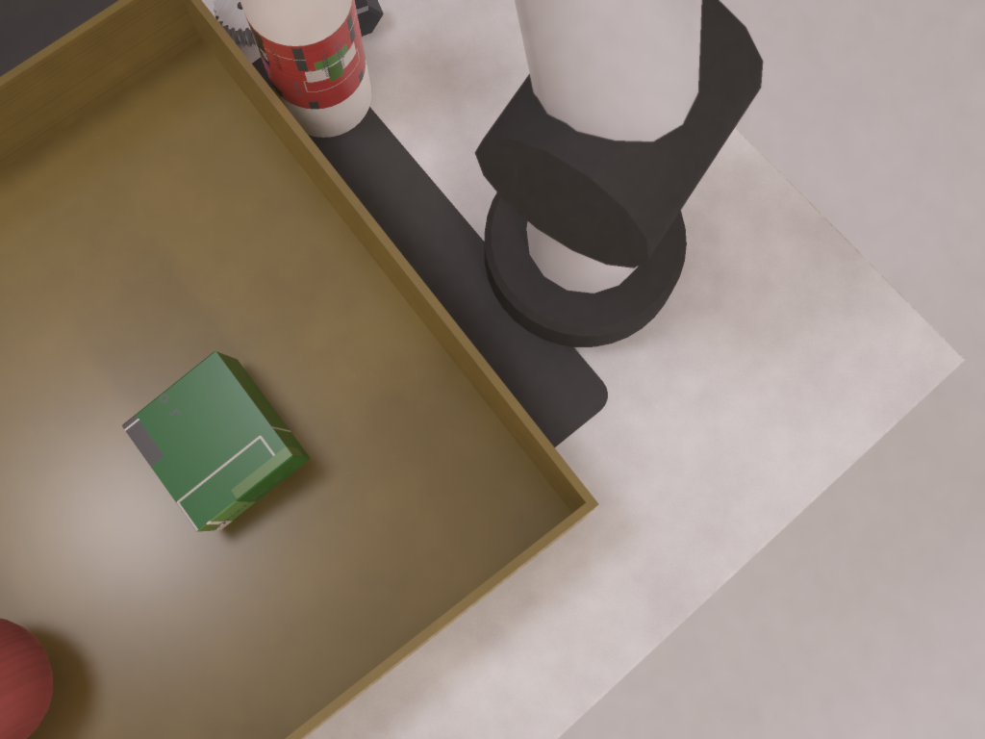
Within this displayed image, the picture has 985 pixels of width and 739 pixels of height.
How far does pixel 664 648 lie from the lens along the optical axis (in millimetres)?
1301

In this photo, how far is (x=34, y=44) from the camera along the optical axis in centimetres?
113.1

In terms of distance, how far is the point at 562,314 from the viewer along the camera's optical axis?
25.67 inches

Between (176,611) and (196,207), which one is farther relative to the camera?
(196,207)

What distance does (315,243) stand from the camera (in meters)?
0.695

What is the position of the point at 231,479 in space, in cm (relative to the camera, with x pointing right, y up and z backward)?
(-14.5, -6.1, -62.1)

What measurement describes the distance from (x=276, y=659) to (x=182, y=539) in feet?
0.294

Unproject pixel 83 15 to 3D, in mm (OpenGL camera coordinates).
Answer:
(-422, 364, -1149)

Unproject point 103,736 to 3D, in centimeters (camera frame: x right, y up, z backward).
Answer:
(-21.9, -20.7, -62.8)

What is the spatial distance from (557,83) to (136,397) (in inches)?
14.18

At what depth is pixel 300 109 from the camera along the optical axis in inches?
26.64

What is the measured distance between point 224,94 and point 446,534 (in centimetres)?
31.6

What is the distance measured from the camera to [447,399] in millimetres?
674

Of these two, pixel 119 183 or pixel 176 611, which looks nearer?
pixel 176 611

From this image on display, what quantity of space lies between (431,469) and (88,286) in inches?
9.48

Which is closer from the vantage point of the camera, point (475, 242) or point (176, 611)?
point (176, 611)

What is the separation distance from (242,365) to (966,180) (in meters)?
1.105

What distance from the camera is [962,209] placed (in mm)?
1429

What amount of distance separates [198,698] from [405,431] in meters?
0.192

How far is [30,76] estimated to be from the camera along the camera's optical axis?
2.125ft

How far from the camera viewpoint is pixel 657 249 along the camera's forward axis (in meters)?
0.662
